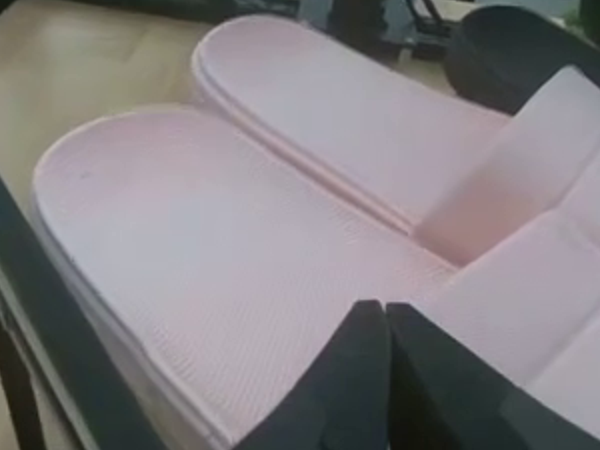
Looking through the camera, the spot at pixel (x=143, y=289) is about six inches away.
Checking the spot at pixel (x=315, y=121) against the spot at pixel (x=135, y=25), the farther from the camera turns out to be the spot at pixel (x=135, y=25).
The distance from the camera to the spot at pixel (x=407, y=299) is six inches.
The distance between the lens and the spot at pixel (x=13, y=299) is five inches.
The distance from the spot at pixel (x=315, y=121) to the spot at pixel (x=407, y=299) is three inches.
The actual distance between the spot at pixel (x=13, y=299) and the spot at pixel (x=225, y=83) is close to four inches.
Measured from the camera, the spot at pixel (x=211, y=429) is five inches away.
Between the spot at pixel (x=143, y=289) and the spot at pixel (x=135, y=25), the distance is twenty-three inches.
